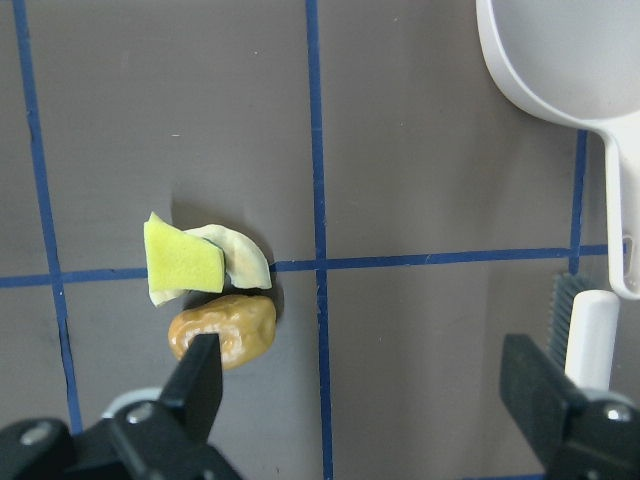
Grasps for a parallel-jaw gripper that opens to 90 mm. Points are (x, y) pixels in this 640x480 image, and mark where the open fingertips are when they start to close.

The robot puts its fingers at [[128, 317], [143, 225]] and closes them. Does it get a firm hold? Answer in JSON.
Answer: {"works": false, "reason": "finger_hits_object"}

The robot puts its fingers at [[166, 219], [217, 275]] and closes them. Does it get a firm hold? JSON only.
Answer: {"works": false, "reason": "too_narrow"}

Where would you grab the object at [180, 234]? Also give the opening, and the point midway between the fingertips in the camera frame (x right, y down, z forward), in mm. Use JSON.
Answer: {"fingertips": [[211, 295], [215, 220]], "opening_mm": 65, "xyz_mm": [-95, 17, 394]}

